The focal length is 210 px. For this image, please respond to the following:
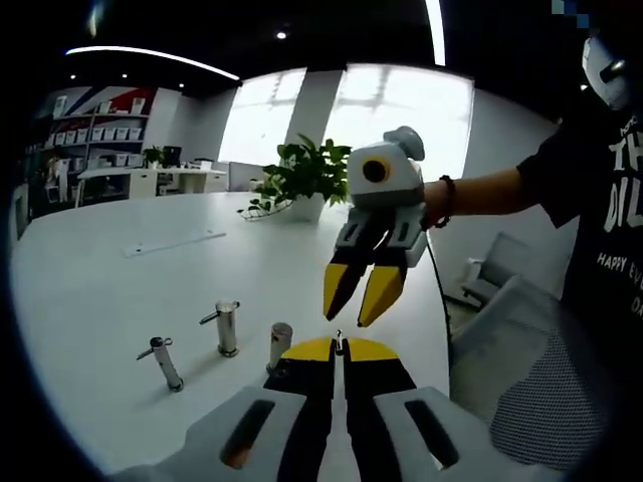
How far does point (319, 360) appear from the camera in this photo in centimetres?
8.3

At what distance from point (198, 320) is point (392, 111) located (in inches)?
109.45

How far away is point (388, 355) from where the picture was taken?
0.278 feet

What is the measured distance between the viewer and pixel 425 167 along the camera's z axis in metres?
2.169

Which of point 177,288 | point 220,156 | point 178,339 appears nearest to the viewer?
point 178,339

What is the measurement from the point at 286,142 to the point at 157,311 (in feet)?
10.195

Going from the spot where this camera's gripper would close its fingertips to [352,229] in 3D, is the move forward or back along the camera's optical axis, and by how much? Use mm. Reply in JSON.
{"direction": "forward", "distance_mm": 95}

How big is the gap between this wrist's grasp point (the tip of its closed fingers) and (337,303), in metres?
0.047

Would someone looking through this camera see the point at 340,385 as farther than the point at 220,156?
No

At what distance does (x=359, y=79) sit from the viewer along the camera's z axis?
2.272 m

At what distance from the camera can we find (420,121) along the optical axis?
2.078 m

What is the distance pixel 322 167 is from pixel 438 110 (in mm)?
2174

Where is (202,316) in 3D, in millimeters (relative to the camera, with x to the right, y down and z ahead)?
(-175, 96, 232)

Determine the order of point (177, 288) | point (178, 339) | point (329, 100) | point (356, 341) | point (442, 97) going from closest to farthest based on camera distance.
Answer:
point (356, 341)
point (178, 339)
point (177, 288)
point (442, 97)
point (329, 100)

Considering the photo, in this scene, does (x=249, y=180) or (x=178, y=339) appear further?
(x=249, y=180)

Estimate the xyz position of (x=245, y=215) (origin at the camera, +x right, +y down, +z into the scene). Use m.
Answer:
(-0.334, -0.111, 0.751)

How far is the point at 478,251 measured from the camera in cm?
201.4

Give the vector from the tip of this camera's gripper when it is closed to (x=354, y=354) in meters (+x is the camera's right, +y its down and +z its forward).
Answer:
(0.006, -0.008, -0.027)

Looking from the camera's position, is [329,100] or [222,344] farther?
[329,100]

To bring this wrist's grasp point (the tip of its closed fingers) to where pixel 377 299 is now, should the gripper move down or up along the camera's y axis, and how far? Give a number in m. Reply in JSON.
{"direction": "up", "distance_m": 0.020}

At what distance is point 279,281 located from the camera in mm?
377

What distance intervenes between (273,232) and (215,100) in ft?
17.285

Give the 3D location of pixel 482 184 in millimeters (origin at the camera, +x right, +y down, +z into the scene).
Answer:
(234, -95, 267)

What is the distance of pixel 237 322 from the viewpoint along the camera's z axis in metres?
0.247

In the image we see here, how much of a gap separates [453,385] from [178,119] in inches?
242.87

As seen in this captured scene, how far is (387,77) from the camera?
83.15 inches

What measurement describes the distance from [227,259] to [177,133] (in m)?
5.644
